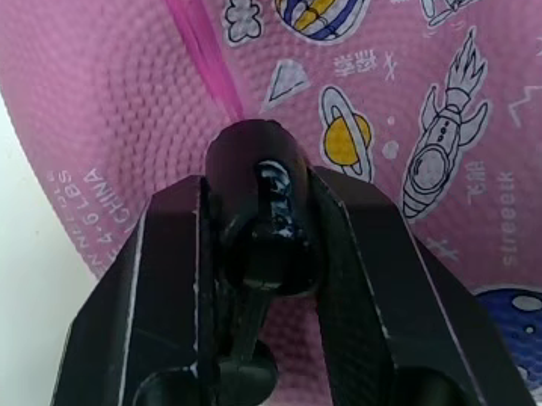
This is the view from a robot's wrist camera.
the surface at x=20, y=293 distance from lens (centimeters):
16.5
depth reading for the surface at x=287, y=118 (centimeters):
11.1
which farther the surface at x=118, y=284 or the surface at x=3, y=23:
surface at x=3, y=23
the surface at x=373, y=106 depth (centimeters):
11.5
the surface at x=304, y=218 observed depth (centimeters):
8.8
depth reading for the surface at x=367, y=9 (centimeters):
11.1
